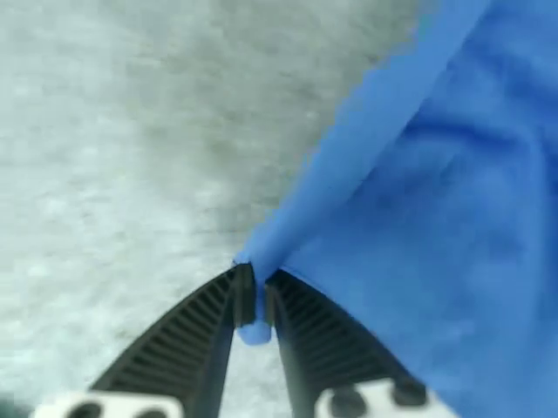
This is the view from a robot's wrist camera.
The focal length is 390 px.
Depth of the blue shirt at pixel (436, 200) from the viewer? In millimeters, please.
Maybe 144 millimeters.
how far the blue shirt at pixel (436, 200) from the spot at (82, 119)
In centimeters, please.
The distance is about 14.2 centimeters.
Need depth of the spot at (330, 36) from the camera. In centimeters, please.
Depth: 14.0 centimeters.
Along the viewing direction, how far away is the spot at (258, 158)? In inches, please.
Somewhere near 6.1 inches.
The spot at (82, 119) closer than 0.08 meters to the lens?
No
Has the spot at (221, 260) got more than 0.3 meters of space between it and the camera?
No
